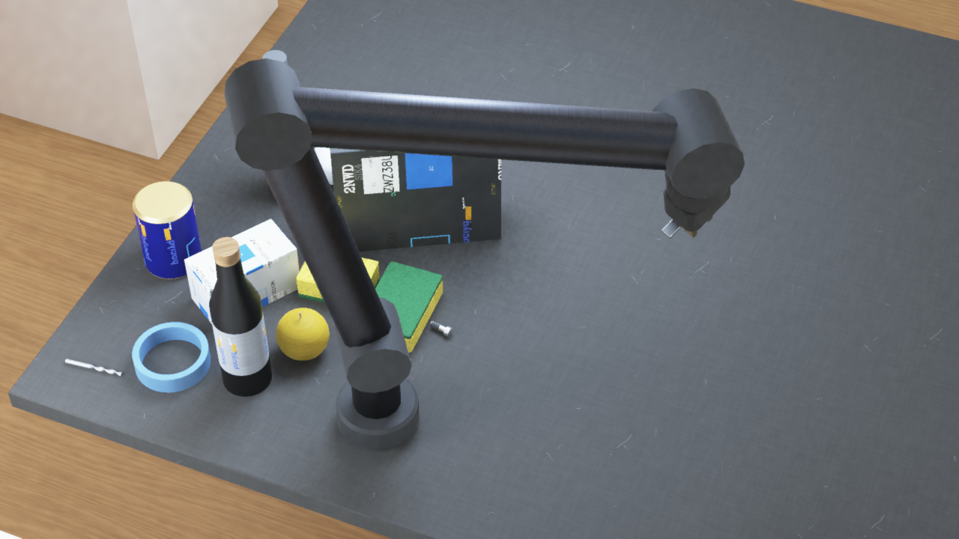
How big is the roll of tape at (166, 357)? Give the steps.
Real size ≈ 9.1 cm
Opposite edges: (134, 365), (208, 349)
Apparent size = √((208 - 134)² + (365 - 349)²) = 76 px
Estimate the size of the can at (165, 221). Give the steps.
Real size ≈ 12.6 cm
Opposite edges: (158, 182), (177, 278)
Apparent size = √((177 - 158)² + (278 - 182)²) = 98 px
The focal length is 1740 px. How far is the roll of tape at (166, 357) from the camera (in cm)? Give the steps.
Depth = focal length · real size / apparent size = 1740 · 9.1 / 76 = 208.3 cm
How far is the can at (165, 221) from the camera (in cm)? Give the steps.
Depth = focal length · real size / apparent size = 1740 · 12.6 / 98 = 223.7 cm
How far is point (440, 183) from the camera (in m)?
2.182
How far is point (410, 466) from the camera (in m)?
2.021
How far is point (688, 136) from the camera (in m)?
1.677
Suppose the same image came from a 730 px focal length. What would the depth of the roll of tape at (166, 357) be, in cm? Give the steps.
Depth = focal length · real size / apparent size = 730 · 9.1 / 76 = 87.4 cm
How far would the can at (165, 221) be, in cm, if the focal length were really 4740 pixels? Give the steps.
Depth = focal length · real size / apparent size = 4740 · 12.6 / 98 = 609.4 cm
